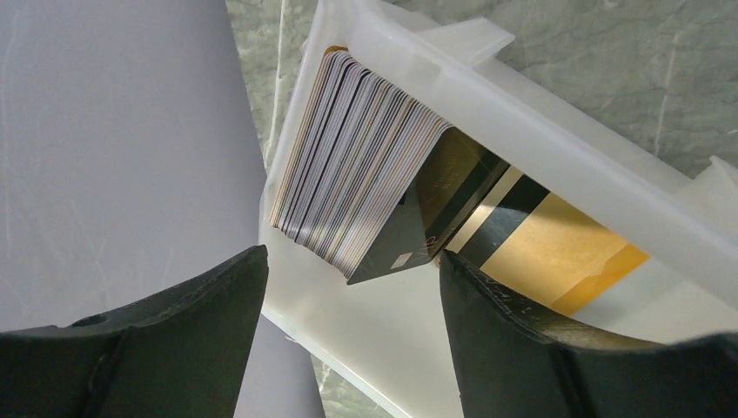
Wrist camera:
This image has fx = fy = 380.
* **farthest of the point at (664, 235) and the point at (452, 242):** point at (452, 242)
* **the point at (404, 360) vs the point at (191, 169) nearer:** point at (404, 360)
* **the point at (452, 242) to the point at (29, 37) straight line (cm):** 19.1
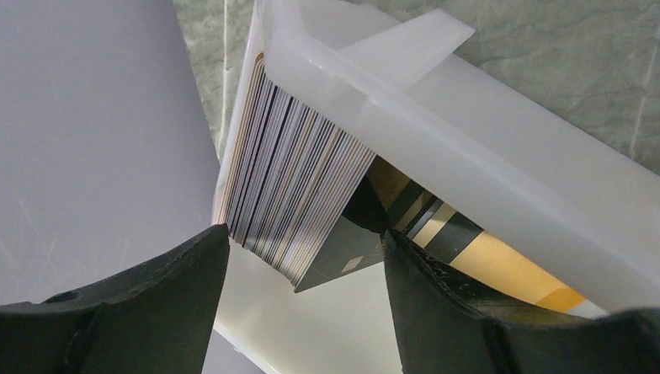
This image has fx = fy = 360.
* **farthest of the point at (18, 206) and the point at (208, 269):** point at (18, 206)
* **the point at (358, 256) vs the point at (141, 242) nearer:** point at (358, 256)
* **the point at (461, 370) to the point at (358, 256) straight line (cm):** 8.8
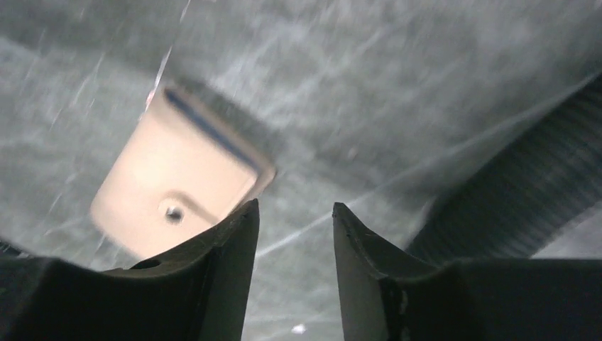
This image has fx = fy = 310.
* **farthest of the point at (534, 249) and the point at (41, 111):** point at (41, 111)
* **the point at (211, 56) to the point at (41, 111) straight line (cm):** 12.2
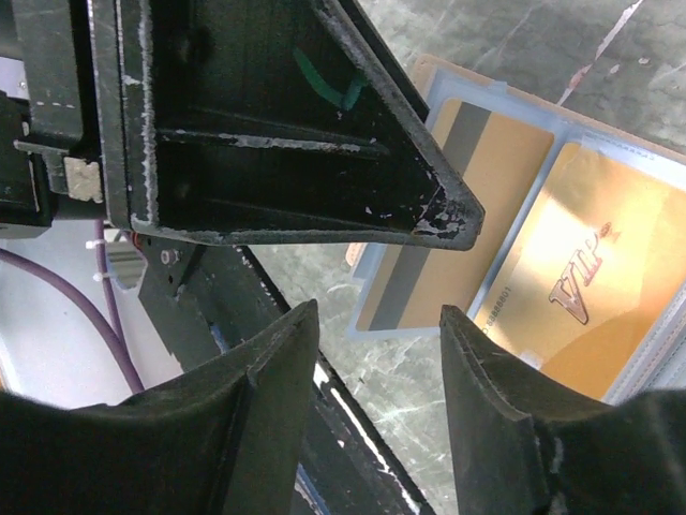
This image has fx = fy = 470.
* **farthest of the point at (385, 361) and the point at (43, 335):** point at (43, 335)
* **the point at (178, 368) to the point at (491, 176) straight line (cm):** 30.4
